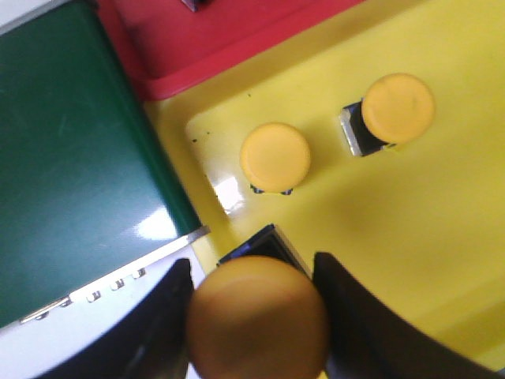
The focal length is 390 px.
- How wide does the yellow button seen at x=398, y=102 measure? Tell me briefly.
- I'd estimate 4 centimeters.
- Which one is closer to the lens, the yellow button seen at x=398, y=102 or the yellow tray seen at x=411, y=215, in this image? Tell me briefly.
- Looks like the yellow button.
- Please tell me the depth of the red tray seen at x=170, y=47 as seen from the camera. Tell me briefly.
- 28 centimeters or so.
